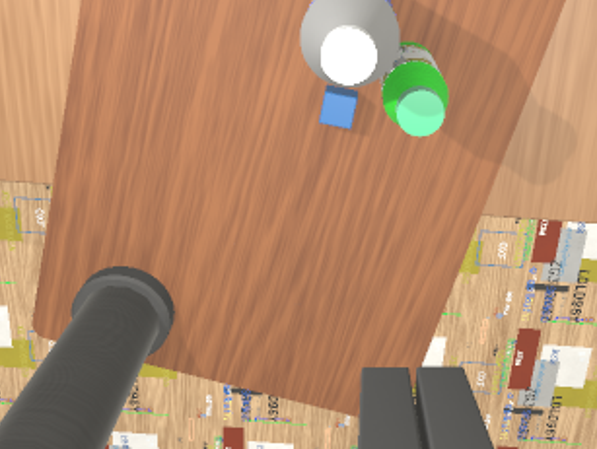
<question>Camera-wise, the bottle seen at (351, 43) or the cube seen at (339, 107), which is closer?
[a] the cube [b] the bottle</question>
<answer>[b] the bottle</answer>
<question>The point at (526, 214) is how far from the camera?
[a] 120.8 centimetres [b] 60.5 centimetres</question>
<answer>[b] 60.5 centimetres</answer>
<question>Which sits further from the lens, the point at (333, 360) or the point at (76, 10)?
[a] the point at (76, 10) [b] the point at (333, 360)</question>
<answer>[b] the point at (333, 360)</answer>
